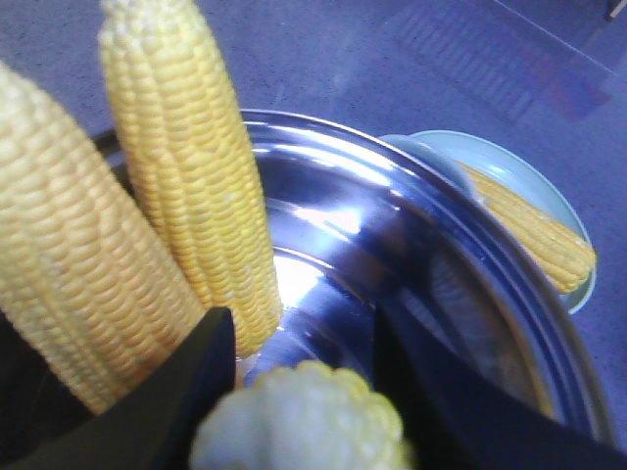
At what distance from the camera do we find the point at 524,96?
24.57 inches

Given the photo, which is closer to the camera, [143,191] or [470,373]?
[470,373]

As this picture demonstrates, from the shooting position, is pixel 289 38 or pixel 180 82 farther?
pixel 289 38

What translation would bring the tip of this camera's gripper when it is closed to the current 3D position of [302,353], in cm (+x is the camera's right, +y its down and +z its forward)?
(0.1, 4.6, 14.6)

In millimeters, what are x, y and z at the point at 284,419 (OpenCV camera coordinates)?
(-3, 32, 76)

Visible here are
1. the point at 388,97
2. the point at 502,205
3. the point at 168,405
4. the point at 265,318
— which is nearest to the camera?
the point at 168,405

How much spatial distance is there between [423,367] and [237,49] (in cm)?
46.4

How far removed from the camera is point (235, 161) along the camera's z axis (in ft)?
0.585

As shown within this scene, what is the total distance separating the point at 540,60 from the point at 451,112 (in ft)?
0.866

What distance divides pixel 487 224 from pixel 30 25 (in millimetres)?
415

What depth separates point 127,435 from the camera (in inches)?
2.66

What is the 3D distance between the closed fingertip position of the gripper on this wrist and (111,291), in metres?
0.060

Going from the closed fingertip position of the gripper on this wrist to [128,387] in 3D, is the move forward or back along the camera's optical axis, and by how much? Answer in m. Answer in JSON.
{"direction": "forward", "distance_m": 0.036}

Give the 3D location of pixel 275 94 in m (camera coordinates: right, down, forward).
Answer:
(-0.024, -0.118, 0.471)

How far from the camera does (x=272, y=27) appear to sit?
54.3cm

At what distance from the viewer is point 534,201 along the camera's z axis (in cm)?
46.2

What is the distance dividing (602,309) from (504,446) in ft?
1.441

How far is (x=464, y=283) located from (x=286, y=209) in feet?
0.318

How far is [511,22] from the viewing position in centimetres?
76.7

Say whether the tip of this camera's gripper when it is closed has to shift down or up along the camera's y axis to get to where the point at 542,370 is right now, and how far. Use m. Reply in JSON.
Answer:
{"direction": "down", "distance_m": 0.034}

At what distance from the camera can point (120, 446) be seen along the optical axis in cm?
6.4

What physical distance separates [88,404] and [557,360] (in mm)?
180

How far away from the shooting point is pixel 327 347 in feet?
0.889

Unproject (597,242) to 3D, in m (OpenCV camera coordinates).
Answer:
(0.294, 0.026, 0.484)

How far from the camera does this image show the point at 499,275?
225mm

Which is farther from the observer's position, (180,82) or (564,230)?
(564,230)

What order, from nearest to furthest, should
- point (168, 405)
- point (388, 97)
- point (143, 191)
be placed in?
1. point (168, 405)
2. point (143, 191)
3. point (388, 97)
